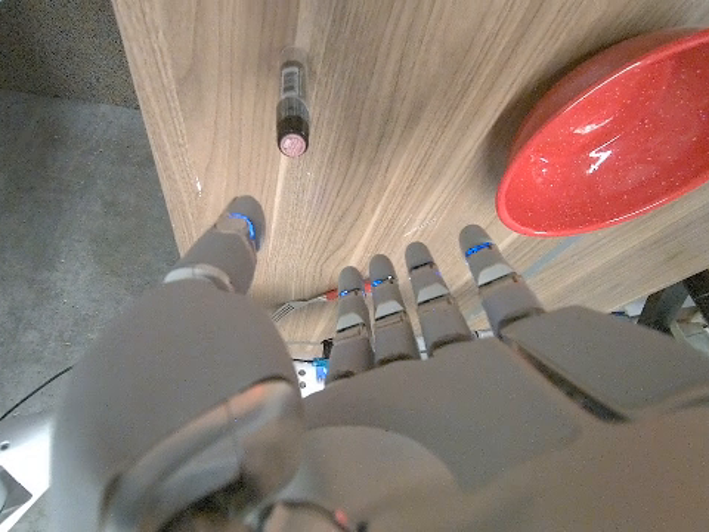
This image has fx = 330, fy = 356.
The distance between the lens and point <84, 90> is 1055 millimetres.
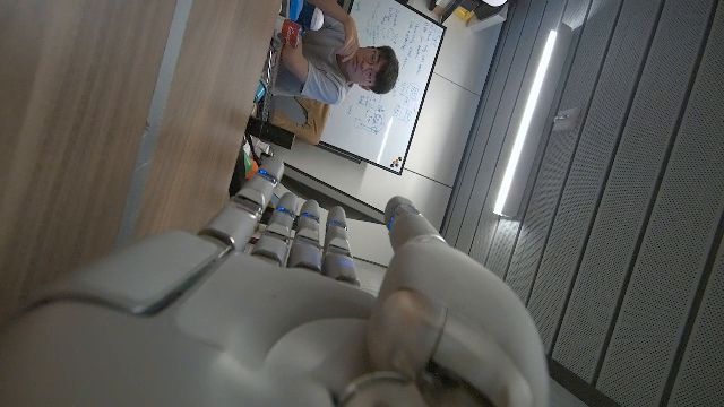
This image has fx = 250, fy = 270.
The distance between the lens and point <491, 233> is 1880 millimetres.
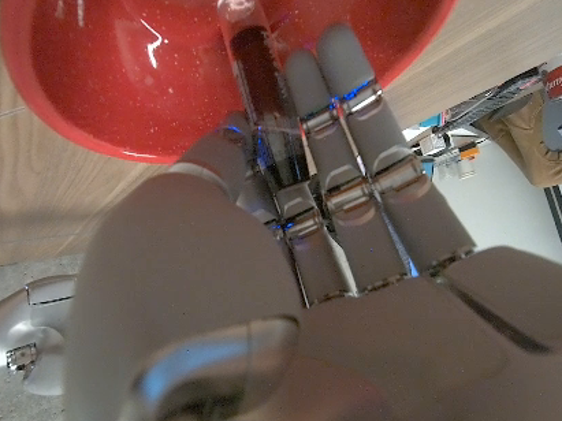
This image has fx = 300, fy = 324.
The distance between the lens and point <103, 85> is 133 millimetres.
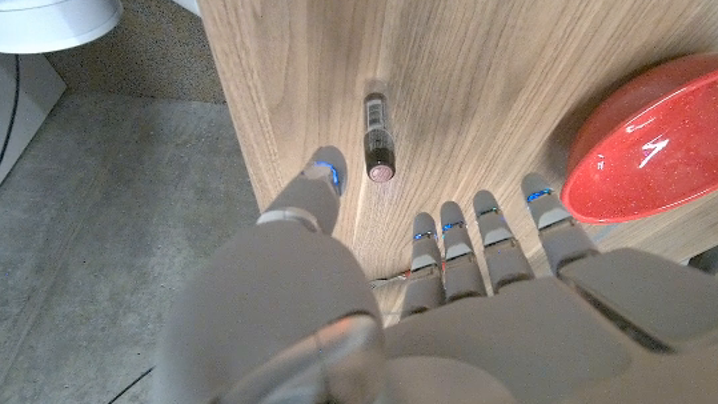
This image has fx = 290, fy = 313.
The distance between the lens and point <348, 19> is 192 millimetres.
